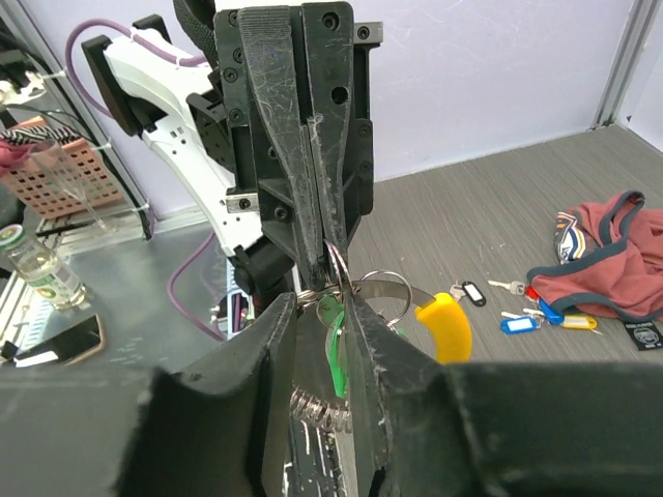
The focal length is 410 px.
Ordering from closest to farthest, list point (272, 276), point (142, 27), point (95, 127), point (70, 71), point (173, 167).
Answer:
point (142, 27)
point (173, 167)
point (272, 276)
point (70, 71)
point (95, 127)

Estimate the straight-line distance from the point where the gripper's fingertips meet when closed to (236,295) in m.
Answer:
0.57

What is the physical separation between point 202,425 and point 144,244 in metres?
0.86

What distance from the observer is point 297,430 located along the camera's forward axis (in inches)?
20.63

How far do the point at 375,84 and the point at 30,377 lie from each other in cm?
81.1

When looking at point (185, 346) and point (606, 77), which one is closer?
point (185, 346)

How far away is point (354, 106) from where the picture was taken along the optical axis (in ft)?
0.62

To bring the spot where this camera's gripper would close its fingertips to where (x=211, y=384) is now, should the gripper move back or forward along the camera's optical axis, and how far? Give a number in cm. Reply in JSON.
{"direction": "back", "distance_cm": 8.4}

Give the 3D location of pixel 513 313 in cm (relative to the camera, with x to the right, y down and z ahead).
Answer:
(27.1, 8.7, 58.6)

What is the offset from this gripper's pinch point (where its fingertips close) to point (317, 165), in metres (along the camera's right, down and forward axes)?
(-0.001, -0.052, 0.010)

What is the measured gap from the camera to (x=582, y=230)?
2.072 feet

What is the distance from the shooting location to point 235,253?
1.782 ft

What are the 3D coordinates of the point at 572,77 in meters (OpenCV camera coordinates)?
(0.501, -0.358, 0.817)

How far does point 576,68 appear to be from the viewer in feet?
2.64

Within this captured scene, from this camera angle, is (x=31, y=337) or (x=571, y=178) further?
(x=571, y=178)

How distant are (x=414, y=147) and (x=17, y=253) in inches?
29.95

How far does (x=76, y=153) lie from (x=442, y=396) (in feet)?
3.12

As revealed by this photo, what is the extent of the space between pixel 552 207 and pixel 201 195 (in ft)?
1.95

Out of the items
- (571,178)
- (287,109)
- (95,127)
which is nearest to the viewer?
(287,109)

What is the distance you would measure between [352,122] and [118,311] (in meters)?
0.67

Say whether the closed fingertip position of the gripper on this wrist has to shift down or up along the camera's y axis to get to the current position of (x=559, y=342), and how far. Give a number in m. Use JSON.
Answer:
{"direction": "down", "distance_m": 0.103}

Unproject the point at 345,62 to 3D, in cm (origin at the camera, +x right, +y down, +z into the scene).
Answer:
(0.8, -8.1, 17.3)

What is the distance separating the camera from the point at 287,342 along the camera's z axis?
123 millimetres

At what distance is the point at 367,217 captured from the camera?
2.548ft

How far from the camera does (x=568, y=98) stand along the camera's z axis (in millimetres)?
850

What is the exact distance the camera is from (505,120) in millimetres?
864

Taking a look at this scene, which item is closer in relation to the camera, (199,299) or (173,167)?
(173,167)
